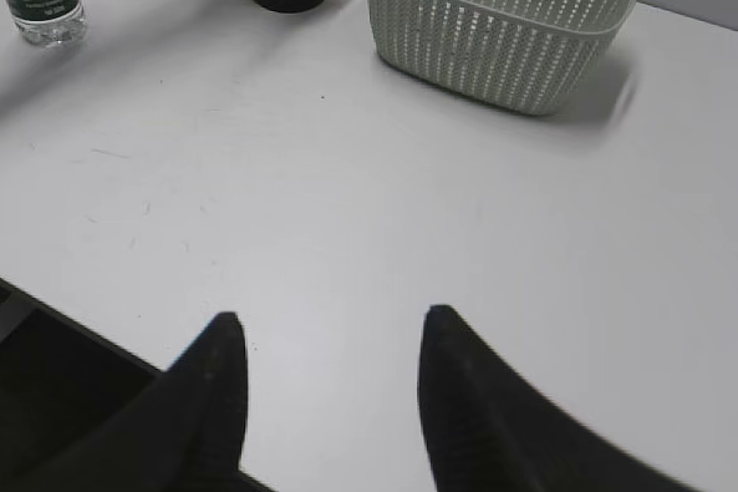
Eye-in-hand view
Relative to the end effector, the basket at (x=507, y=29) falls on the right.
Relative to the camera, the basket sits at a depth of 45.7 cm.
